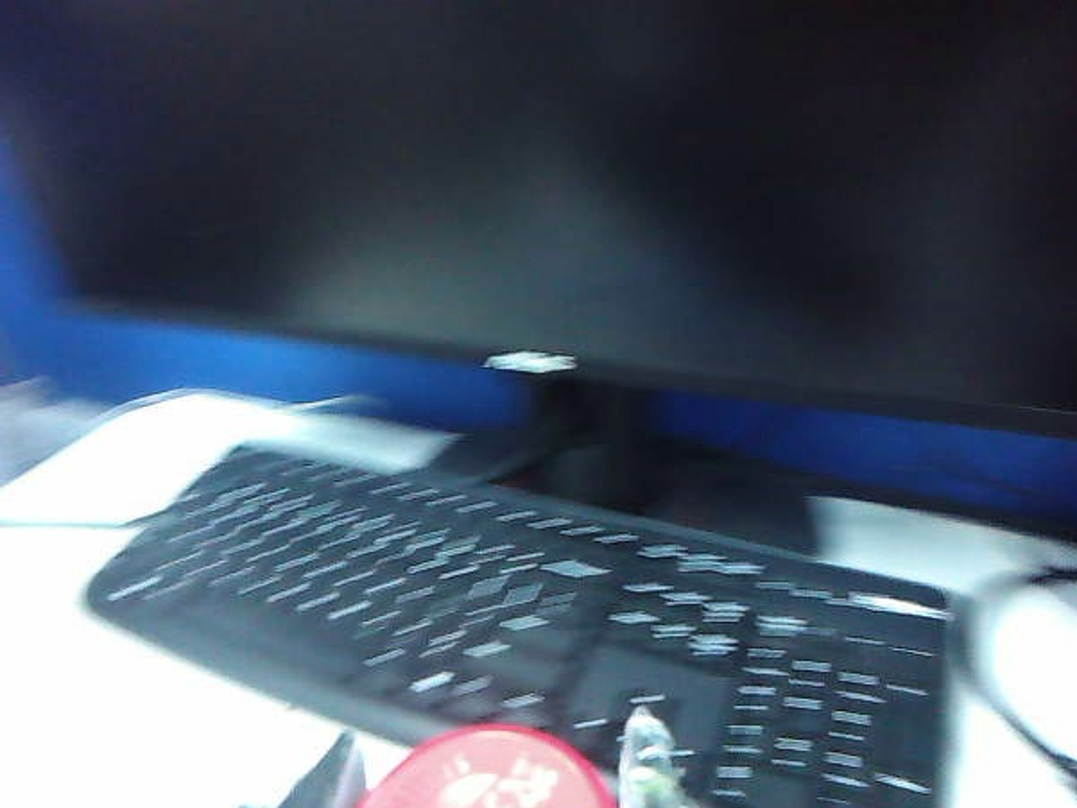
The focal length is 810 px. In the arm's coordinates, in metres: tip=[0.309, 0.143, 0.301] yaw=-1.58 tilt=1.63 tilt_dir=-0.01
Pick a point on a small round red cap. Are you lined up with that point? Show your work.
Small round red cap: pixel (482, 796)
Going straight down, the gripper lands at: (493, 744)
Offset right in the picture ≈ 0.000 m
Offset up in the picture ≈ -0.009 m
Picture right, in the arm's axes = (cos(yaw), sin(yaw)) = (cos(-1.58), sin(-1.58)) = (-0.009, -1.000)
Picture up, in the arm's axes = (-sin(yaw), cos(yaw)) = (1.000, -0.009)
Move = offset right × picture right + offset up × picture up = 0.000 × (-0.009, -1.000) + (-0.009) × (1.000, -0.009) = (-0.009, 0.000) m
Goal = tip + move = (0.309, 0.143) + (-0.009, 0.000) = (0.300, 0.143) m
Distance to move = √((-0.009)² + 0.000²) = 0.009 m
Lined up (within 0.02 m)? 0.009 < 0.02, so yes
